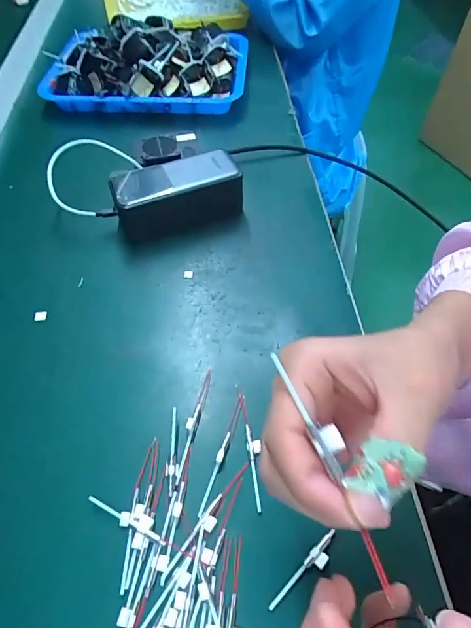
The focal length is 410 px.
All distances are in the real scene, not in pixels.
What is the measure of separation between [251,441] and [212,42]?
1.867ft

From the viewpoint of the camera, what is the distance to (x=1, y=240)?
434mm

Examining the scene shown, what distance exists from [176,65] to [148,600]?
60.7 centimetres

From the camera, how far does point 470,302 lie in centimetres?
27.1

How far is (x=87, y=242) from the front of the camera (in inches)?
16.75

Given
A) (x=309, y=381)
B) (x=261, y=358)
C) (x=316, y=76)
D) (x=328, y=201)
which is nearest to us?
(x=309, y=381)

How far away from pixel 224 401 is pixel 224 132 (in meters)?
0.36

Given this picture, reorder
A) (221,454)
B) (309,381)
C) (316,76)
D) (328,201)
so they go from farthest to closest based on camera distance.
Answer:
(328,201) → (316,76) → (221,454) → (309,381)

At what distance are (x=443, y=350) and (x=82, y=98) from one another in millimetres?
561

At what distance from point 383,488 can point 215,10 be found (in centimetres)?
91.0

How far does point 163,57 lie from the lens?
54.8 cm

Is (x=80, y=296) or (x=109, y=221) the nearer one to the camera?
(x=80, y=296)

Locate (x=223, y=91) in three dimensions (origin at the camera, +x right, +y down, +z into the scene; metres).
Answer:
(-0.017, -0.320, 0.581)

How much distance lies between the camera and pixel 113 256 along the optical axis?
1.355 feet

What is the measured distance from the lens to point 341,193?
2.922ft

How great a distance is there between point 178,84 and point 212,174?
22.2cm

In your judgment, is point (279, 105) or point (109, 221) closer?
point (109, 221)

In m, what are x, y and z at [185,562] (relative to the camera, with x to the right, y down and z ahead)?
(-0.031, 0.156, 0.254)

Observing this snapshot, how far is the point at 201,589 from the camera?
24.0 centimetres

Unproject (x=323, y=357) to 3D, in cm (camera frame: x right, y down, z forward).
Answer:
(3.7, 1.9, 17.3)

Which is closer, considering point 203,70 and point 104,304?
point 104,304

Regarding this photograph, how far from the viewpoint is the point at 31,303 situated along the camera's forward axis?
37.7 centimetres

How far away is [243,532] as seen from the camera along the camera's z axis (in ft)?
0.87
